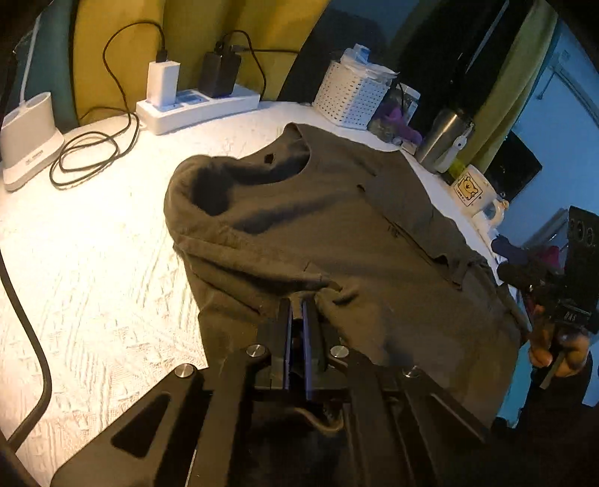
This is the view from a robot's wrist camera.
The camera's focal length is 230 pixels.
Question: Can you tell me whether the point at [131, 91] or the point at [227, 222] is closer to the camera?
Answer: The point at [227, 222].

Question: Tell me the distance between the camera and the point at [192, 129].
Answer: 24.2 cm.

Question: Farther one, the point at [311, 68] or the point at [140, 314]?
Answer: The point at [311, 68].

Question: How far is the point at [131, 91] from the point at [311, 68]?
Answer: 30.9 cm.

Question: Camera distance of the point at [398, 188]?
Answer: 30.0 cm.

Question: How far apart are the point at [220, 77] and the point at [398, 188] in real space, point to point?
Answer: 29.6 cm.

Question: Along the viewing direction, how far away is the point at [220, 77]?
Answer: 23.5 cm.

